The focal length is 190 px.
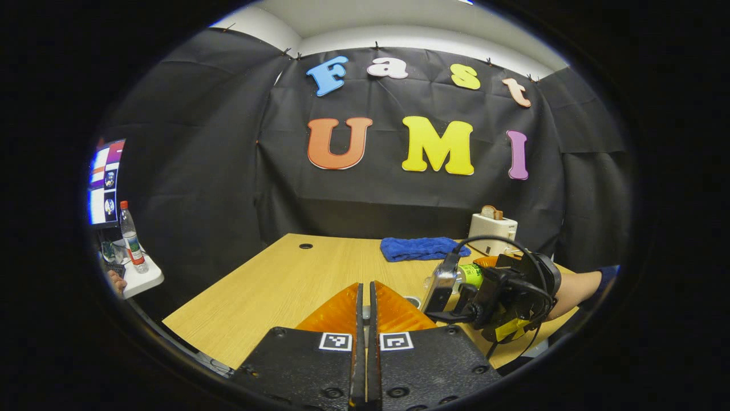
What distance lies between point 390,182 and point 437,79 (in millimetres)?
754

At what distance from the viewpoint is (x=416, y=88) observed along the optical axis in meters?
0.72

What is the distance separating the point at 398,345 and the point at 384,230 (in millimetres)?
724

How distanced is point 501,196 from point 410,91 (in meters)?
0.75

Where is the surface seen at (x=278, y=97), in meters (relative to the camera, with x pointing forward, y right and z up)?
(0.755, -0.482, 0.710)

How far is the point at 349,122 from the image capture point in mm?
777

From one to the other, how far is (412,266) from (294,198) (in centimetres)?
60.4

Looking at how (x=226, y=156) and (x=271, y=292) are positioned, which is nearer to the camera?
(x=271, y=292)

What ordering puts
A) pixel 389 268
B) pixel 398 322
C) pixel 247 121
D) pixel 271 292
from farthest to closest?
pixel 247 121
pixel 389 268
pixel 271 292
pixel 398 322

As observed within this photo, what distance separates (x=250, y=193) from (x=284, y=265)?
0.49m

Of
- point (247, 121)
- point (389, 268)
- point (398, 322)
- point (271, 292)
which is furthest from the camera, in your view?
point (247, 121)

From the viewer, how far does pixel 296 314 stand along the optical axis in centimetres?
28.2

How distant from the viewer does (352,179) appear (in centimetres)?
77.7

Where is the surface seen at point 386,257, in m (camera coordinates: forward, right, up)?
(0.574, 0.075, -0.179)

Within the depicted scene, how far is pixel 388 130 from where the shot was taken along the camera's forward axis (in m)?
0.76

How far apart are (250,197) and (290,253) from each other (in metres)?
0.42

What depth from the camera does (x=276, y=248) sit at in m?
0.60

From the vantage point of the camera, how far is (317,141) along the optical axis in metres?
0.79

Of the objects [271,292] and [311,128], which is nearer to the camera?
[271,292]

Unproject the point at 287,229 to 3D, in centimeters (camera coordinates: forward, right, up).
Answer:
(82.7, -37.3, -10.8)

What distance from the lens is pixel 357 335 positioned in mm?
72

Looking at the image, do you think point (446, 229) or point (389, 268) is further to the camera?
point (446, 229)

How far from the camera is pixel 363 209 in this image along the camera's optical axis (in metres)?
0.78
